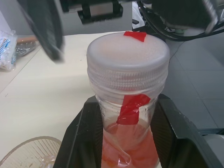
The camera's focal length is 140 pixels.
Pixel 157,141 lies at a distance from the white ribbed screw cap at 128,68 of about 4 cm.
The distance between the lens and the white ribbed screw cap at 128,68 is 5 cm.
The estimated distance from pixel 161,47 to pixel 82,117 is 5 cm.
